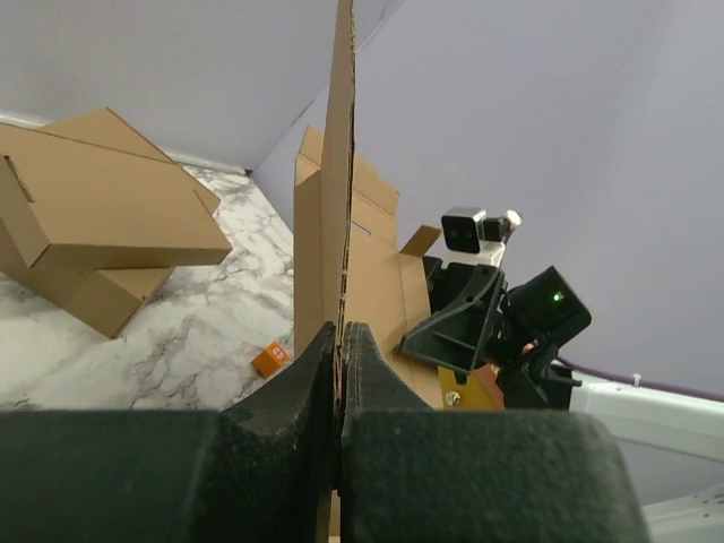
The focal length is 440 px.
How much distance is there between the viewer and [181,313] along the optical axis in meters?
0.51

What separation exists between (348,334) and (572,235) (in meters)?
0.69

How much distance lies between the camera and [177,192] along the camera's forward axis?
0.49m

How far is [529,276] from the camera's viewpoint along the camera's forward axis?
0.75 metres

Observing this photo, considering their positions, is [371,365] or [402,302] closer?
[371,365]

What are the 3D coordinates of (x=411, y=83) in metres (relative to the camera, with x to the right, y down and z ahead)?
(0.083, -0.356, 0.810)

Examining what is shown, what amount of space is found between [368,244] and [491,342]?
0.16 meters

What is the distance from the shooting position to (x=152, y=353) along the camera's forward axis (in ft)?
1.47

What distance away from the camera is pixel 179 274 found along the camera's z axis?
21.84 inches

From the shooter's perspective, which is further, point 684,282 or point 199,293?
point 684,282

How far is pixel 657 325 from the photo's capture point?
0.68 m

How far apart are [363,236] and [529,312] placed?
171 millimetres

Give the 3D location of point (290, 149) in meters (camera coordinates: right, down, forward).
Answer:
(-0.158, -0.265, 0.921)

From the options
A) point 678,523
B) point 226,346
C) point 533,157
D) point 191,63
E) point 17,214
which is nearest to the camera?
point 17,214

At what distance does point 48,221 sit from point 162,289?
191 millimetres

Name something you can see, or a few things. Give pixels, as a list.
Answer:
- paper box (338, 170)

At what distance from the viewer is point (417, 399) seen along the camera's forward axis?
3.32 inches

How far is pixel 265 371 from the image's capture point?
546mm
